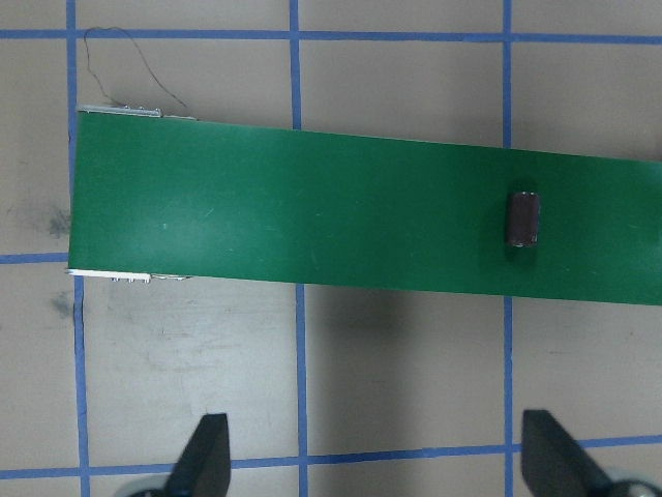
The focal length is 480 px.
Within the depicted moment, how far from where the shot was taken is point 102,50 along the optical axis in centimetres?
52.1

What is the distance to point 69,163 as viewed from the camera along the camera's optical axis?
0.52 meters

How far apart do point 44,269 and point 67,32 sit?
0.26 meters

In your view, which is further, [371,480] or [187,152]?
[371,480]

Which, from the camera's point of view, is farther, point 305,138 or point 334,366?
point 334,366

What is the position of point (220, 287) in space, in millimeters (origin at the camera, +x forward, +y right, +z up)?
(535, -128, -44)

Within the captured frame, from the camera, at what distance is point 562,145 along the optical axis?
56.1cm

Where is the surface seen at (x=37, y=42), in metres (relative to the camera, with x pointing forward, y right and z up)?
(0.516, -0.323, 0.222)

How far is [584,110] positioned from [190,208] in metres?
0.46

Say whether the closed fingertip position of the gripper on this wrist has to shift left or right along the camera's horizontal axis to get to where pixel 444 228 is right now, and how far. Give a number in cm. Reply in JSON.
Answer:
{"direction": "right", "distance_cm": 9.7}

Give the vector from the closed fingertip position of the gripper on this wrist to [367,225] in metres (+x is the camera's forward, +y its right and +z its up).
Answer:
(0.314, 0.020, 0.081)

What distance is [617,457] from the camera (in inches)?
22.57

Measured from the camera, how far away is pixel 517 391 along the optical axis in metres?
0.56

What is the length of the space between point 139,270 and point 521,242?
0.37 m

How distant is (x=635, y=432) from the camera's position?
0.57 metres

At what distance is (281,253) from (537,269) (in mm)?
260

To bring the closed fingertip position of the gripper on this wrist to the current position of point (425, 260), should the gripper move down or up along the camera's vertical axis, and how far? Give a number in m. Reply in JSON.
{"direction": "up", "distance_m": 0.046}

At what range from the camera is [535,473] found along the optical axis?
136 mm

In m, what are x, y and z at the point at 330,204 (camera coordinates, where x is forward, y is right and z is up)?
(0.472, -0.005, 0.043)

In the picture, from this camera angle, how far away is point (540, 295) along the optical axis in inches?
19.22

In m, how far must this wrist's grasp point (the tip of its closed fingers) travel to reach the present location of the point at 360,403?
0.41

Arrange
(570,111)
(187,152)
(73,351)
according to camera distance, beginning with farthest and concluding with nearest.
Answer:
(570,111) → (73,351) → (187,152)

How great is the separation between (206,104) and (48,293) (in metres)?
0.27

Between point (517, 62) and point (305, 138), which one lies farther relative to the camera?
point (517, 62)

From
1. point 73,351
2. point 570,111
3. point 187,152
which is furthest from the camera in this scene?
point 570,111

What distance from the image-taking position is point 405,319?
21.69 inches

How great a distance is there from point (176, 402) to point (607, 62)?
2.082 ft
